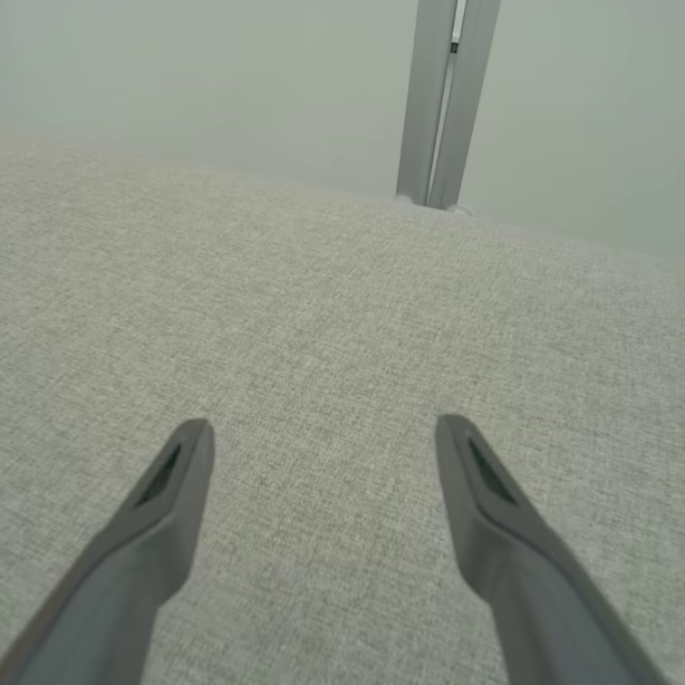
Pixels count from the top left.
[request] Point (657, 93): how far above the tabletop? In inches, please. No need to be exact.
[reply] It's 0 inches up.
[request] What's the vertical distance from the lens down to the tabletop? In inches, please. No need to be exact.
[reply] The camera is at 5 inches.
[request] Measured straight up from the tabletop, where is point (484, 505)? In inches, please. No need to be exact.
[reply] It's 2 inches up.
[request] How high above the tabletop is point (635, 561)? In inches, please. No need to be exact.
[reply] It's 0 inches up.
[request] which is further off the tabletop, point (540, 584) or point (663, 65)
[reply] Point (540, 584) is higher.
